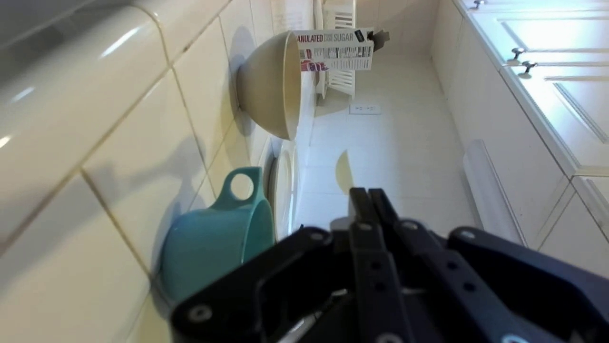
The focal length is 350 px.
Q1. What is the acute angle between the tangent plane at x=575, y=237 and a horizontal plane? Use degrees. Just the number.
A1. 2

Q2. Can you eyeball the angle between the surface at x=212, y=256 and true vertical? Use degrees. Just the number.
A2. 13

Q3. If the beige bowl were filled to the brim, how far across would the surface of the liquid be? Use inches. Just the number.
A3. 4.6

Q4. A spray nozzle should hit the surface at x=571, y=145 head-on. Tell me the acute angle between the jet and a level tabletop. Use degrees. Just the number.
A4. 1

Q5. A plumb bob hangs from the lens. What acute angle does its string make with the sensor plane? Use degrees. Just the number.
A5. 7

